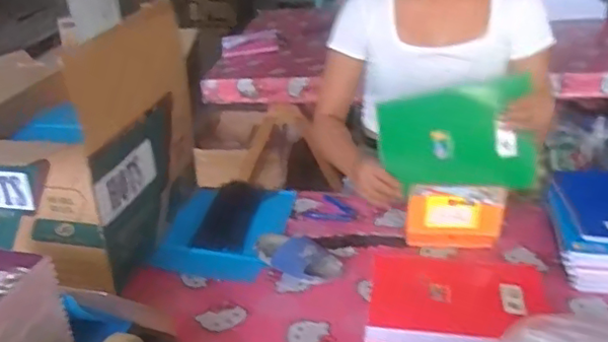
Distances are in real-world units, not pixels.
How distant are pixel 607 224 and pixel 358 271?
0.408 meters

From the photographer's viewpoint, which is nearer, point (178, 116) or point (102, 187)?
point (102, 187)

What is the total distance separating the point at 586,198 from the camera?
1.231 meters

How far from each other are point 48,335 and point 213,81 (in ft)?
5.635

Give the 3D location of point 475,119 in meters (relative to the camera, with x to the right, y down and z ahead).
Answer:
(0.290, -0.084, 1.167)

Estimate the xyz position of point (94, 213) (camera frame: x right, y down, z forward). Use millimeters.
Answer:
(-350, 69, 990)

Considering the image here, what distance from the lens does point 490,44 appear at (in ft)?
4.557

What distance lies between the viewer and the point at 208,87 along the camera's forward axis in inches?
94.66

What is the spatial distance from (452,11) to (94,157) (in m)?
0.855

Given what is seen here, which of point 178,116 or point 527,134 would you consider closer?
point 527,134

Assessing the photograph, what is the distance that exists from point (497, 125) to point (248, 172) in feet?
5.158

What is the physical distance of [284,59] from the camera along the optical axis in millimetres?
2649

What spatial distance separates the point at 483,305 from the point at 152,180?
0.678 meters

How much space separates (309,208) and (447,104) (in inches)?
14.32

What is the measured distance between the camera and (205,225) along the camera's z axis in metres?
1.277

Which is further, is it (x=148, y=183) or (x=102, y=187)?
(x=148, y=183)

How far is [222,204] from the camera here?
135.0cm

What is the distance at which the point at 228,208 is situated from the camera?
1326 mm

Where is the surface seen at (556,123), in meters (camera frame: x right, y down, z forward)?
(0.896, -0.158, 2.480)

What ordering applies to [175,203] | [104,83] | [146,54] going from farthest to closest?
[175,203] > [146,54] > [104,83]

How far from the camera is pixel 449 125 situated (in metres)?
1.174

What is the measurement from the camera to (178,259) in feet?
3.857

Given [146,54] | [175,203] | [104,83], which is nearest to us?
[104,83]
